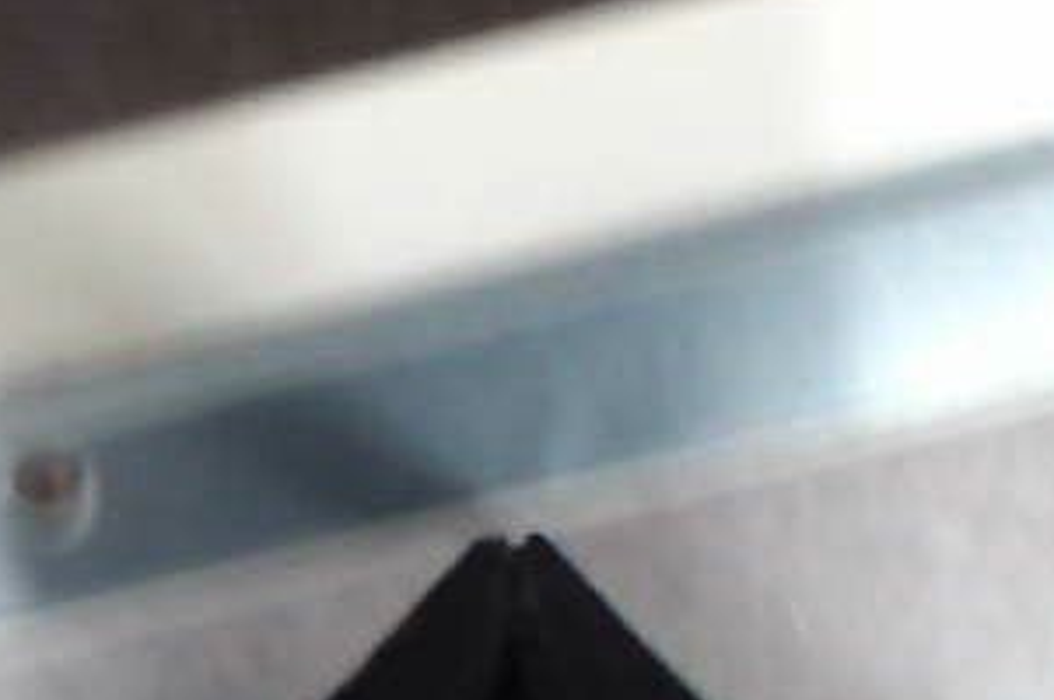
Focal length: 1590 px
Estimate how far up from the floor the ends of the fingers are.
Approx. 6 centimetres.
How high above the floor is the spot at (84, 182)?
Approx. 4 centimetres.
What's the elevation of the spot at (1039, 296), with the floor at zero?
Approx. 4 centimetres.
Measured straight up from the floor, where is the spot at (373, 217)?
Approx. 4 centimetres.
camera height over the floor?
Approx. 17 centimetres.
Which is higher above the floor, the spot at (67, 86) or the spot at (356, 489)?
The spot at (356, 489).
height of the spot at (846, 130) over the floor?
Approx. 4 centimetres.
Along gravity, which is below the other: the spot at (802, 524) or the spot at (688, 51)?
The spot at (802, 524).
